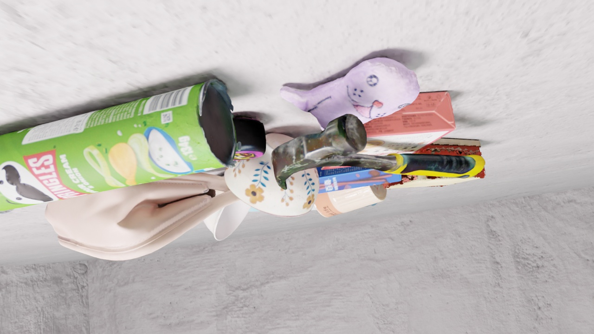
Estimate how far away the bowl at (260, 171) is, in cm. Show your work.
Opposite edges: (253, 158), (302, 215)
Actual span ≈ 8.6 cm
Span in the image = √((302 - 253)² + (215 - 158)²) = 75 px
Focal length ≈ 430 px
Distance = focal length × actual span / span in the image = 430 × 8.6 / 75 = 49.3 cm
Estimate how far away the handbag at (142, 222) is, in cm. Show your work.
Opposite edges: (57, 235), (239, 200)
Actual span ≈ 23.5 cm
Span in the image = √((239 - 57)² + (235 - 200)²) = 185 px
Distance = focal length × actual span / span in the image = 430 × 23.5 / 185 = 54.6 cm
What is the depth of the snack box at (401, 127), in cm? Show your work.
Opposite edges: (360, 153), (451, 103)
Actual span ≈ 11.7 cm
Span in the image = √((451 - 360)² + (153 - 103)²) = 104 px
Distance = focal length × actual span / span in the image = 430 × 11.7 / 104 = 48.4 cm
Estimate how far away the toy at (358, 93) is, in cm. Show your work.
Opposite edges: (300, 109), (414, 72)
Actual span ≈ 10.1 cm
Span in the image = √((414 - 300)² + (109 - 72)²) = 120 px
Distance = focal length × actual span / span in the image = 430 × 10.1 / 120 = 36.2 cm
